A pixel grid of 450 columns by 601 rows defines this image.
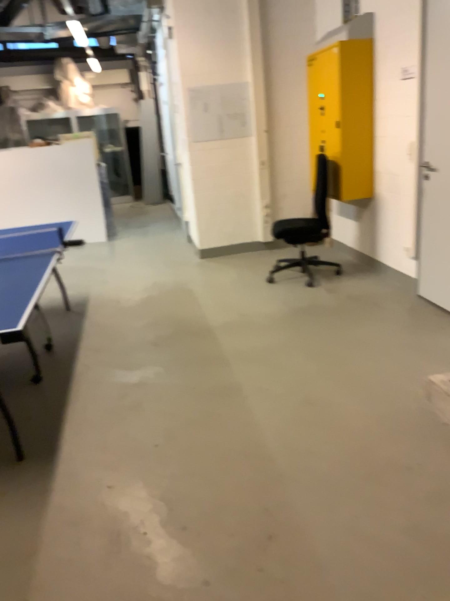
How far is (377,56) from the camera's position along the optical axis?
413 cm

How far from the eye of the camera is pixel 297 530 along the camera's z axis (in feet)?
6.05

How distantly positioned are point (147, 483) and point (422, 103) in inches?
122

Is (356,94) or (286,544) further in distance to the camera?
(356,94)

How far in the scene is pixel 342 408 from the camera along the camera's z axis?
2.59m

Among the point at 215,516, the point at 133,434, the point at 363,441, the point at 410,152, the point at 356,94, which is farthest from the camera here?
the point at 356,94

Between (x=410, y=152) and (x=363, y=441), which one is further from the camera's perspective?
(x=410, y=152)

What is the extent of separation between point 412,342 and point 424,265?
2.50ft

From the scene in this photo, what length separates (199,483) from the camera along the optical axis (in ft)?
7.01

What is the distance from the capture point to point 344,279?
4523mm

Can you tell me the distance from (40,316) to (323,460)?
248cm

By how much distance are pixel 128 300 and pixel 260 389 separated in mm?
2027

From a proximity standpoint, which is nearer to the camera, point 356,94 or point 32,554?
point 32,554

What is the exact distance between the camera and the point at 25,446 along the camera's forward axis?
252cm

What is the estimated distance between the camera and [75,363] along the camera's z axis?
337 cm

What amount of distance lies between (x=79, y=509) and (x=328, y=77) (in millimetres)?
3839

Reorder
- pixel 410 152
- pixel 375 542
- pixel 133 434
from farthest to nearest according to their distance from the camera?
pixel 410 152 > pixel 133 434 > pixel 375 542

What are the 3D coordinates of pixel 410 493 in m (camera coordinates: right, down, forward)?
(0.73, 0.78, 1.97)

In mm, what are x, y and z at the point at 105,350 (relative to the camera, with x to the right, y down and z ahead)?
(-836, 394, 3545)

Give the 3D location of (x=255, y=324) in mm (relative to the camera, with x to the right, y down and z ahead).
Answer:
(236, 225, 3773)

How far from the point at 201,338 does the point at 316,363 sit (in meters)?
0.91

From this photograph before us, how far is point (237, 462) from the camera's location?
225 cm

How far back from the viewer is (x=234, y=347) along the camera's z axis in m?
3.42
